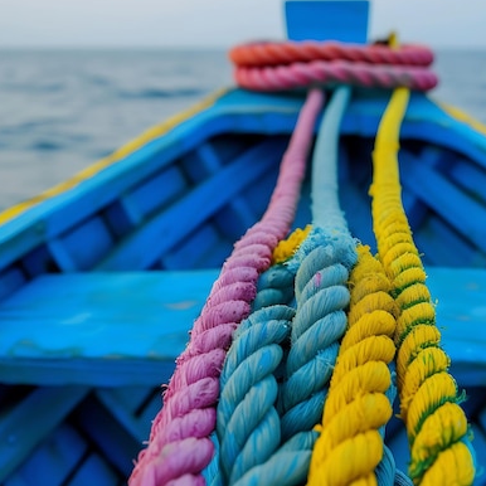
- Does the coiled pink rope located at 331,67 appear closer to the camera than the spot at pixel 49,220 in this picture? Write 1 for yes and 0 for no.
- 0
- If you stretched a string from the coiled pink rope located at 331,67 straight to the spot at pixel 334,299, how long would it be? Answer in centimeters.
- roughly 84.4 cm
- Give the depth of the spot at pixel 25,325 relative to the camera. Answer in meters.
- roughly 1.099 m
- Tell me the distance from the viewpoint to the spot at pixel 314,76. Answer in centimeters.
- roughly 161.6 cm
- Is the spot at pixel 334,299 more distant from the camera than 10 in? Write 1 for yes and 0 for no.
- 1
